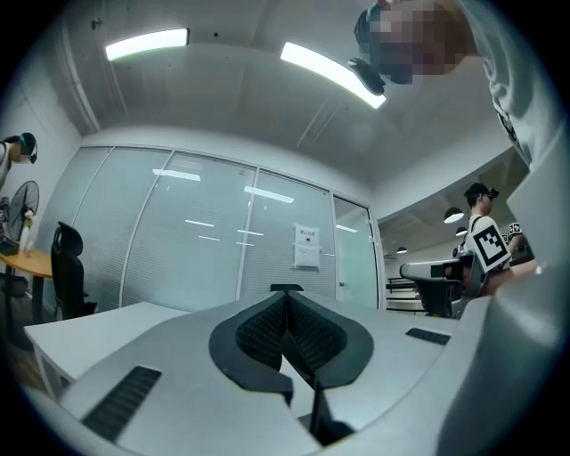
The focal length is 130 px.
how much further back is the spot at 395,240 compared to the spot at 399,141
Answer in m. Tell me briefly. Something like 1.8 m.
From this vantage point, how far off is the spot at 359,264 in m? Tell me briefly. Somewhere near 2.1 m.
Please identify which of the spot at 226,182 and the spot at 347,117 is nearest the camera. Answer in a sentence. The spot at 226,182 is closer to the camera.
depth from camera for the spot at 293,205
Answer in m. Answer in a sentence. I'd estimate 1.7 m.
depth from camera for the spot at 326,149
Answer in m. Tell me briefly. Roughly 2.6 m from the viewpoint.
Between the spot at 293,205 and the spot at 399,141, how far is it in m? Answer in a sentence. That's roughly 3.0 m.
